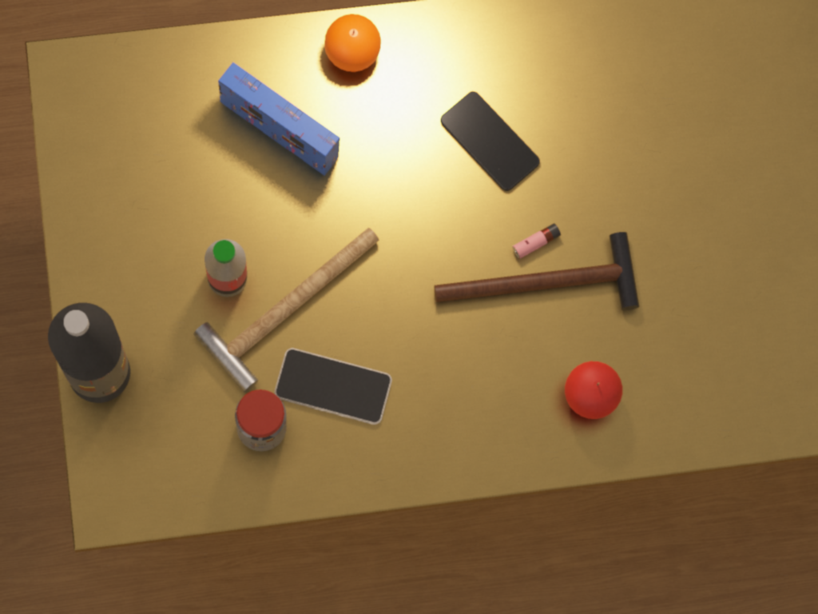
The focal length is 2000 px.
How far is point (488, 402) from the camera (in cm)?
283.8
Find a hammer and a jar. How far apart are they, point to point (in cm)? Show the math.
Hammer: pixel (556, 279), depth ≈ 286.0 cm
Jar: pixel (260, 420), depth ≈ 270.0 cm
Gap in the image plane ≈ 45.3 cm
Depth gap = 286.0 - 270.0 = 16.0 cm
Straight-line distance = sqrt(gap in the image plane^2 + depth gap^2) = sqrt(45.3^2 + 16.0^2) = 48.0 cm
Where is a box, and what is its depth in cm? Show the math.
Location: (279, 118)
Edges: (221, 78), (336, 159)
Size in the image = sqrt((336 - 221)^2 + (159 - 78)^2) = 141 px
True size ≈ 20.0 cm
Distance from the camera = focal length * true size / size in the image = 2000 * 20.0 / 141 = 283.7 cm
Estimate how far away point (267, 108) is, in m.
2.83
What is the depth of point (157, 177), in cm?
288.9
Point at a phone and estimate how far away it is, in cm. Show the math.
Location: (490, 141)
Edges: (455, 103), (524, 177)
Size in the image = sqrt((524 - 455)^2 + (177 - 103)^2) = 101 px
True size ≈ 14.9 cm
Distance from the camera = focal length * true size / size in the image = 2000 * 14.9 / 101 = 295.0 cm
